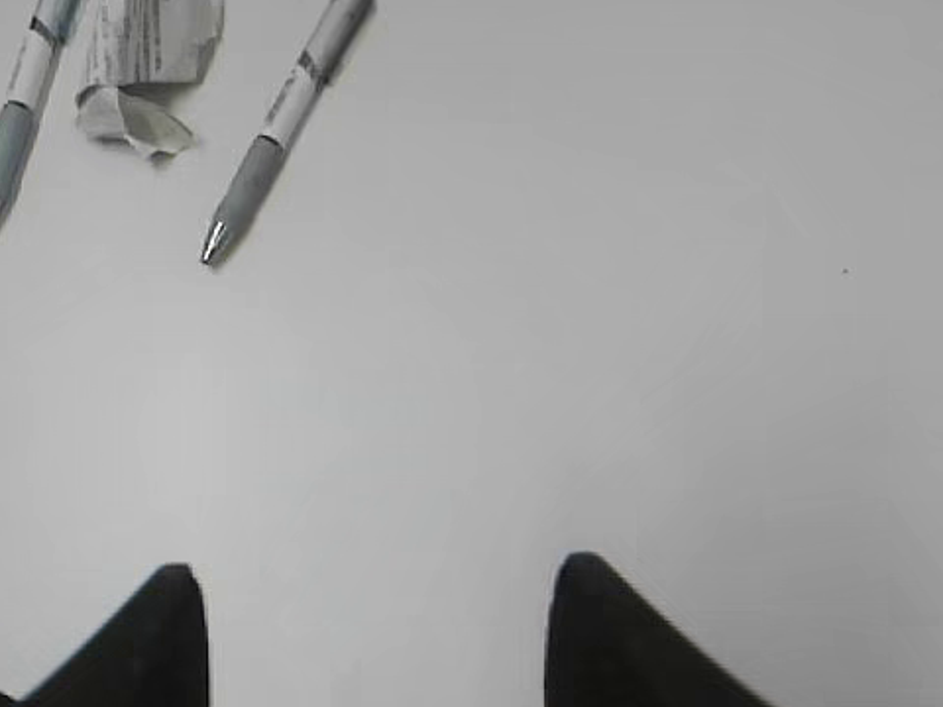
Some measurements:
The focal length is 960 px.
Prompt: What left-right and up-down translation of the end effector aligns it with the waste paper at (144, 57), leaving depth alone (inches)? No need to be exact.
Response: 3 left and 2 up

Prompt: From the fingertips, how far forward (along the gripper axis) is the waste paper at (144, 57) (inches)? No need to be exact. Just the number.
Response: 12

